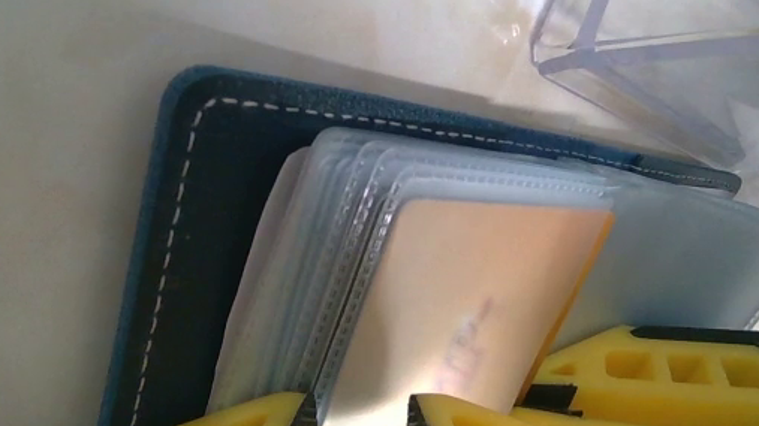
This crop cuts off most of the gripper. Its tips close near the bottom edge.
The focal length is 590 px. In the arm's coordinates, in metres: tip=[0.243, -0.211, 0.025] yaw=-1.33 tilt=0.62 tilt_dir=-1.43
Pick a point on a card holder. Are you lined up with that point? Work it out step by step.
Card holder: pixel (171, 275)
Where the gripper would land if it went straight down: (347, 407)
Gap right in the image: about -0.022 m
Gap up in the image: about 0.031 m
Image right, in the arm's axes = (cos(yaw), sin(yaw)) = (cos(-1.33), sin(-1.33)) = (0.238, -0.971)
Image up, in the arm's axes = (-sin(yaw), cos(yaw)) = (0.971, 0.238)
Move = gap right * image right + gap up * image up = -0.022 * (0.238, -0.971) + 0.031 * (0.971, 0.238) = (0.025, 0.029) m
Goal = tip + move = (0.243, -0.211) + (0.025, 0.029) = (0.268, -0.182) m
Distance to move = sqrt(0.025^2 + 0.029^2) = 0.038 m
Lined up (within 0.02 m)? 0.038 >= 0.02, so no
